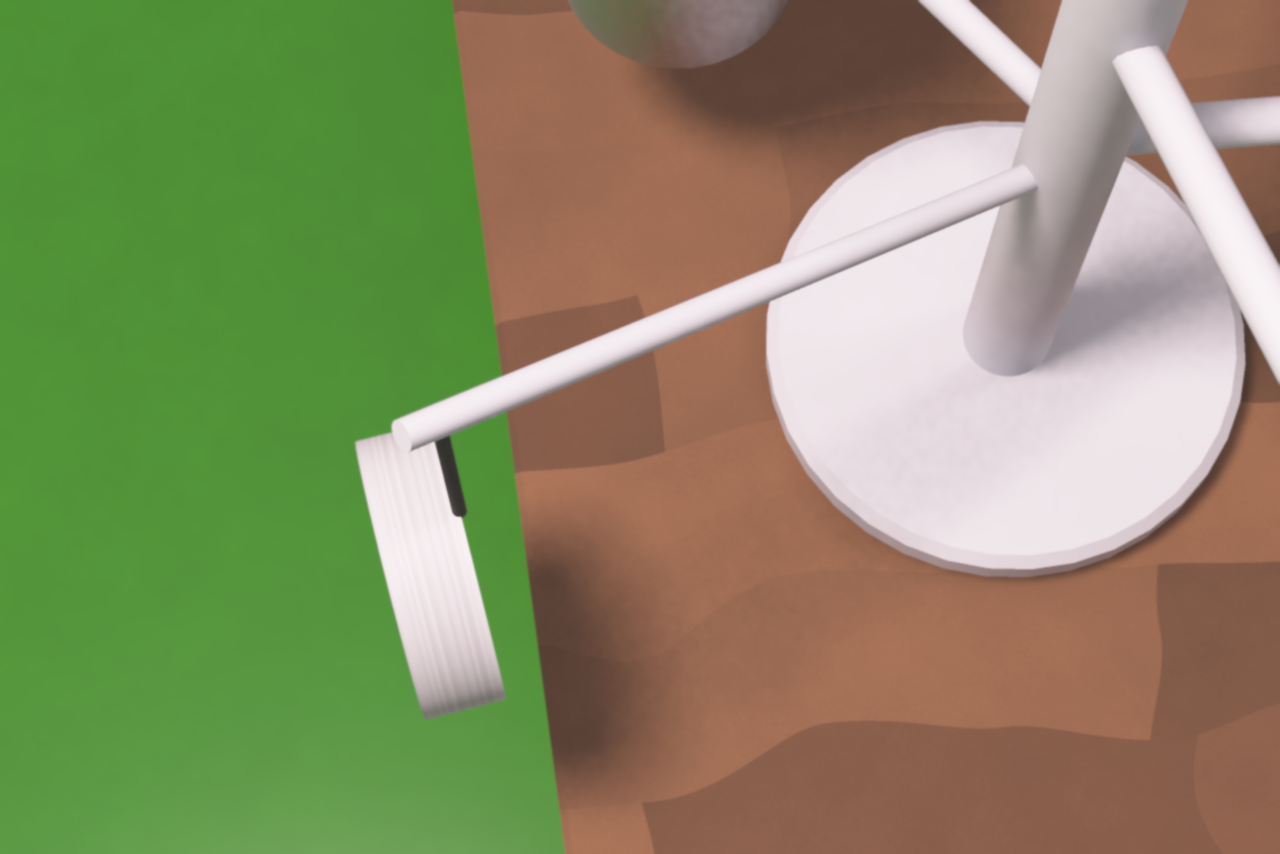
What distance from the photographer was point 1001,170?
2.457 feet

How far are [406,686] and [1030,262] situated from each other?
87.3 centimetres

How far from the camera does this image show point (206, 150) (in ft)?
5.19

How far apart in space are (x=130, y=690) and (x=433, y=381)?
0.790 ft

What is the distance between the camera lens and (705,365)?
0.75 m

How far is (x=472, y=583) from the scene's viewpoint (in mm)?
592

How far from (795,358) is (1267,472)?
132 millimetres

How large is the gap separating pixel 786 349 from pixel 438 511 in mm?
167

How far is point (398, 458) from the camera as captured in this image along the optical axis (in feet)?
1.98

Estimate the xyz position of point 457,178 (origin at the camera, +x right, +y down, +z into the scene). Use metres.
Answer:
(-0.106, -0.145, 1.575)

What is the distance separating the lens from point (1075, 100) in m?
0.57

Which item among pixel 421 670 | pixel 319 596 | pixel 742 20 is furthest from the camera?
pixel 319 596

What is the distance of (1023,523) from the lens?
71.6cm

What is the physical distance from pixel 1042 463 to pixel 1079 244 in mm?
93

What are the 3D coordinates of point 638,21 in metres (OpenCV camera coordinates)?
(0.000, -0.100, 0.665)

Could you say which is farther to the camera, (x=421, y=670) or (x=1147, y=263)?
(x=1147, y=263)

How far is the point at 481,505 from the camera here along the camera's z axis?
151.2 centimetres

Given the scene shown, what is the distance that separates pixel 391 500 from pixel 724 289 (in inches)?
3.50

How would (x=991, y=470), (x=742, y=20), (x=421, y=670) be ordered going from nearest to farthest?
(x=421, y=670), (x=742, y=20), (x=991, y=470)

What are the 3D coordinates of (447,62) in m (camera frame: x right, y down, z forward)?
(-0.114, -0.215, 1.599)

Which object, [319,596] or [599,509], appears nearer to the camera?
[599,509]

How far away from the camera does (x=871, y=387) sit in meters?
0.73
